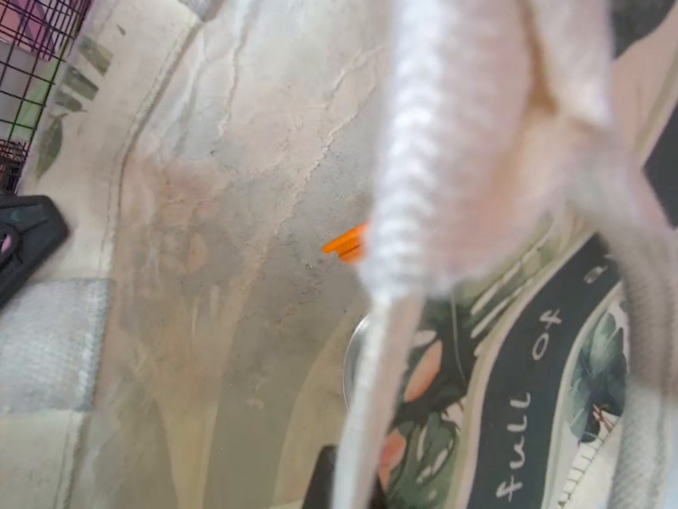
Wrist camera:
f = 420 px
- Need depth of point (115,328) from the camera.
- 15.3 centimeters
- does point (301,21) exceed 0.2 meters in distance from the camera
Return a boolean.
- false
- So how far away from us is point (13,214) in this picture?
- 13.7 centimeters
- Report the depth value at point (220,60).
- 15.4 centimeters
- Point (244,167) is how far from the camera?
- 18.0 centimeters
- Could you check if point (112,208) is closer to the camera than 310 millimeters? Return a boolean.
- true
